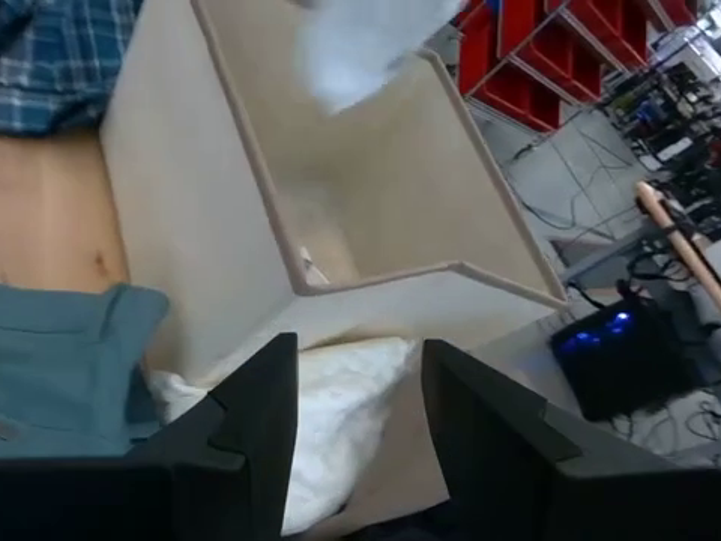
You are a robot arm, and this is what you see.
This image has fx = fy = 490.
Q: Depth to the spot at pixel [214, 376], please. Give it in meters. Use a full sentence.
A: The distance from the camera to the spot at pixel [214, 376] is 0.311 meters.
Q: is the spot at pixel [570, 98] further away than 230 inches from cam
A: no
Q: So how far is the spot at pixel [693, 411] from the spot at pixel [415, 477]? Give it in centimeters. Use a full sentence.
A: The spot at pixel [415, 477] lies at a distance from the spot at pixel [693, 411] of about 287.3 centimeters.
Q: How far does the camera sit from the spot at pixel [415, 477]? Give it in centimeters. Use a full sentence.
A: Along the camera's viewing axis, the spot at pixel [415, 477] is 29.6 centimeters out.
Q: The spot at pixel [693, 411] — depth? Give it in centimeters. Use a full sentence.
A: The camera is separated from the spot at pixel [693, 411] by 258.5 centimeters.
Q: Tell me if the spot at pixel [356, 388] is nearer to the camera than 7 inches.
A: no
